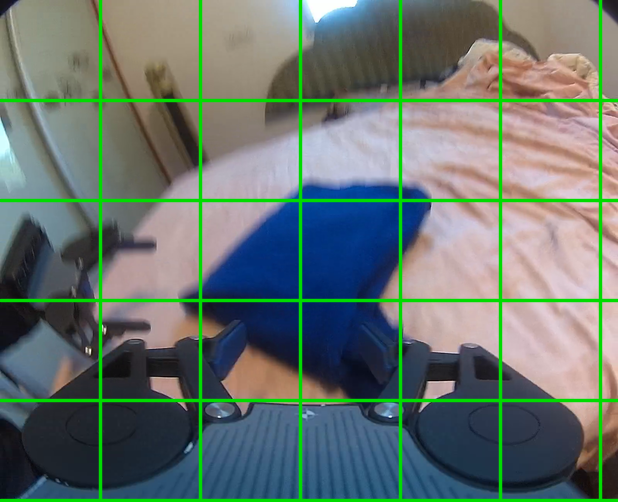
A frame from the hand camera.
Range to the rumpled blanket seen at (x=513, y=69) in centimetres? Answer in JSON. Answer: {"value_cm": 57.8}
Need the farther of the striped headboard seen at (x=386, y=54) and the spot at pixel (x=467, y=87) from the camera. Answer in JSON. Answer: {"value": "striped headboard seen at (x=386, y=54)"}
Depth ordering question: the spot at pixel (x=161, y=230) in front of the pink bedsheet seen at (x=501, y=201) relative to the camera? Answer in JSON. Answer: {"value": false}
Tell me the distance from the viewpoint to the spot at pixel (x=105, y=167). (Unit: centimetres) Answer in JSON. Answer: {"value_cm": 110.0}
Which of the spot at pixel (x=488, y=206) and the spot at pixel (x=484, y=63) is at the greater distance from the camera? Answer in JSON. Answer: {"value": "spot at pixel (x=484, y=63)"}
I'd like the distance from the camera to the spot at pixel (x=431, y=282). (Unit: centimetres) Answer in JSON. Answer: {"value_cm": 25.5}
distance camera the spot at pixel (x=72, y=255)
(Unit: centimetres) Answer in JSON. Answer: {"value_cm": 26.9}
